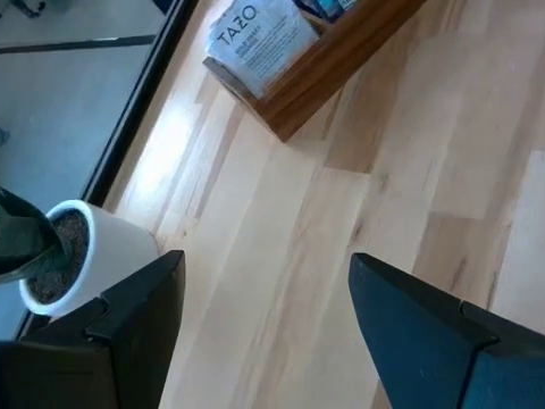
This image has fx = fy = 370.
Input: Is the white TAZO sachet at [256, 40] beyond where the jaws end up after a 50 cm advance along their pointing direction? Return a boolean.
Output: False
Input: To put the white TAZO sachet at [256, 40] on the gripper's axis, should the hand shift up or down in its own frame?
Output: Up
